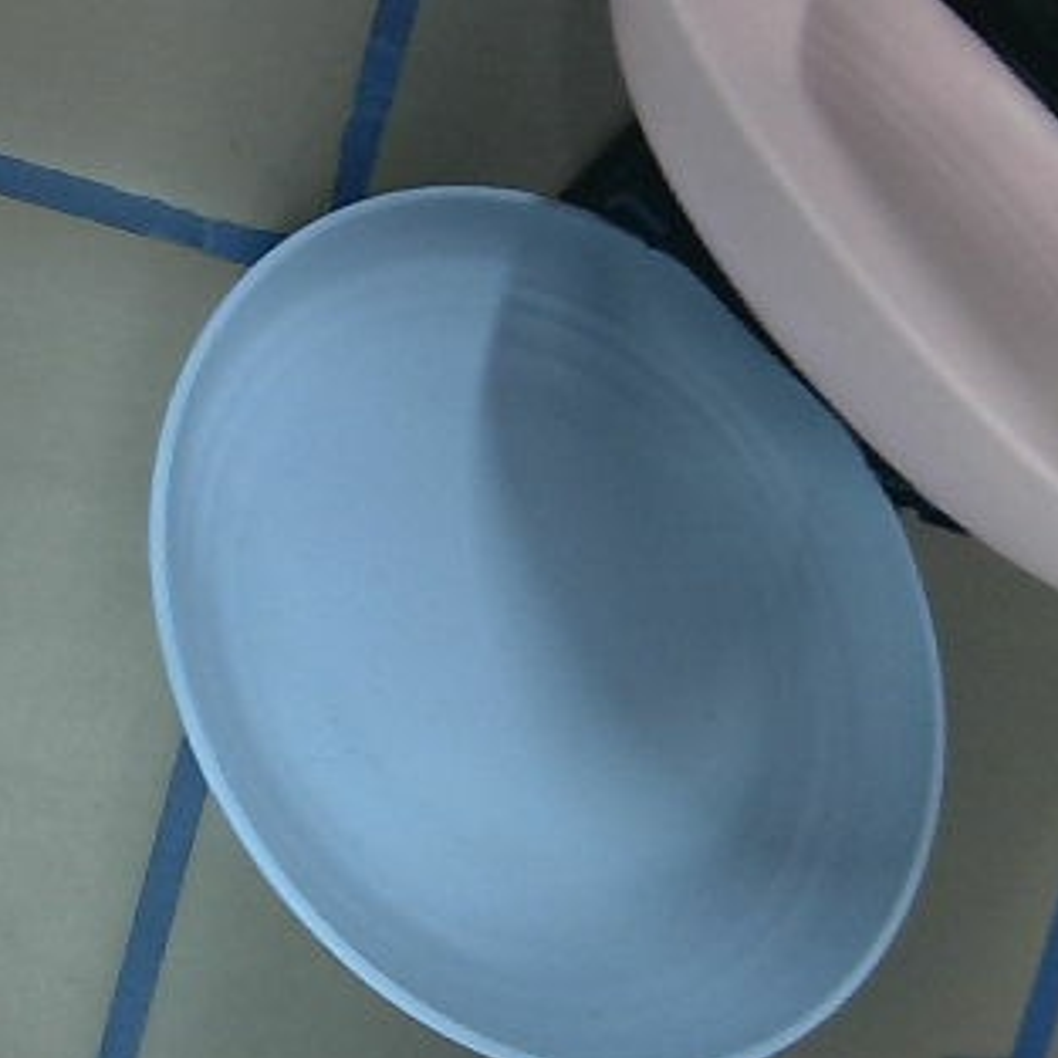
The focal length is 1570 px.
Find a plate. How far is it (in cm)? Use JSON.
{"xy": [549, 637], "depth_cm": 38.0}
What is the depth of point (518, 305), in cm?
37.9
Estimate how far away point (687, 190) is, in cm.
27.1
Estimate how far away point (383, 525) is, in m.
0.37
